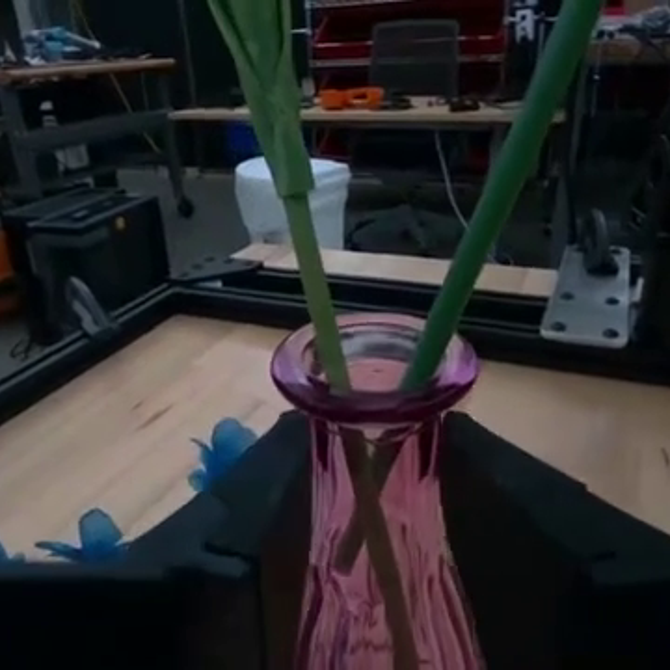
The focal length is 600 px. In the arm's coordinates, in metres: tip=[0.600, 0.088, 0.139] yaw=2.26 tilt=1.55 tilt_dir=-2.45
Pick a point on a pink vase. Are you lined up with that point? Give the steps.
Pink vase: pixel (388, 415)
Going straight down, the gripper lands at: (383, 445)
Error right in the picture ≈ -0.001 m
Error up in the picture ≈ -0.015 m, ignoring height (the point only appears above the landing spot because of the viewpoint)
Picture right, in the arm's axes = (cos(yaw), sin(yaw)) = (cos(2.26), sin(2.26)) = (-0.636, 0.772)
Picture up, in the arm's axes = (-sin(yaw), cos(yaw)) = (-0.772, -0.636)
Move = error right × picture right + error up × picture up = -0.001 × (-0.636, 0.772) + (-0.015) × (-0.772, -0.636) = (0.012, 0.009) m
Target = tip + move = (0.600, 0.088) + (0.012, 0.009) = (0.612, 0.097) m
Distance to move = √(0.012² + 0.009²) = 0.015 m
Lined up (within 0.02 m)? 0.015 < 0.02, so yes
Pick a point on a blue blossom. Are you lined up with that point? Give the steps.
Blue blossom: pixel (226, 443)
Going straight down, the gripper lands at: (383, 445)
Error right in the picture ≈ -0.044 m
Error up in the picture ≈ 0.070 m
Picture right, in the arm's axes = (cos(yaw), sin(yaw)) = (cos(2.26), sin(2.26)) = (-0.636, 0.772)
Picture up, in the arm's axes = (-sin(yaw), cos(yaw)) = (-0.772, -0.636)
Move = error right × picture right + error up × picture up = -0.044 × (-0.636, 0.772) + 0.070 × (-0.772, -0.636) = (-0.026, -0.078) m
Target = tip + move = (0.600, 0.088) + (-0.026, -0.078) = (0.574, 0.010) m
Distance to move = √((-0.026)² + (-0.078)²) = 0.082 m
Lined up (within 0.02 m)? 0.082 ≥ 0.02, so no
